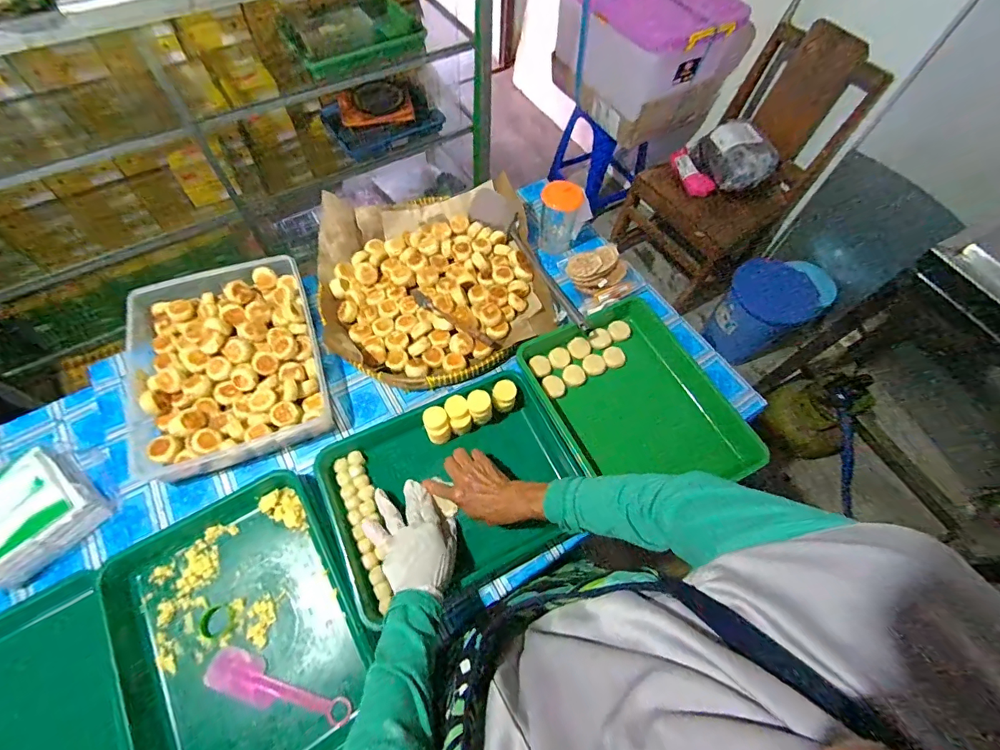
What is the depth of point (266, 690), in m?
0.533
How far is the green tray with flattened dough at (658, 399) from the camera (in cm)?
72.6
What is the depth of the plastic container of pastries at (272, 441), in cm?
72.8
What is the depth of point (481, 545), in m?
0.610
